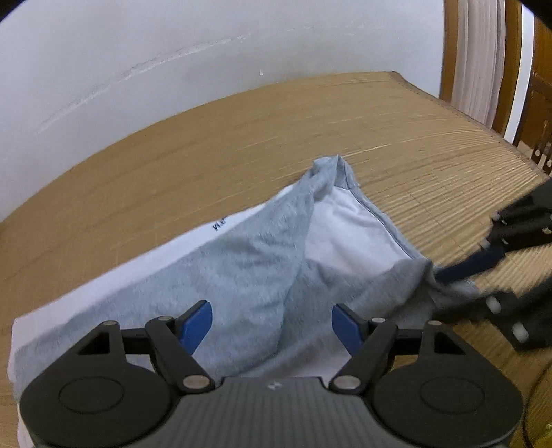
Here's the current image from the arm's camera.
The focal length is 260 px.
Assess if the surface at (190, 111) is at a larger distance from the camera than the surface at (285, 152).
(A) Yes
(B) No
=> A
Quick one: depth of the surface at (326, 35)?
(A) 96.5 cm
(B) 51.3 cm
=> B
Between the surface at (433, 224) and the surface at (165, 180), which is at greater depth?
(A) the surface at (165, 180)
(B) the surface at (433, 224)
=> A
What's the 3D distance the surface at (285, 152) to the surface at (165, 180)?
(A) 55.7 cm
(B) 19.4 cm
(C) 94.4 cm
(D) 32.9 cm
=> B
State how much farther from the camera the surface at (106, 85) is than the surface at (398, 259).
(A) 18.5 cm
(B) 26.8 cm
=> A
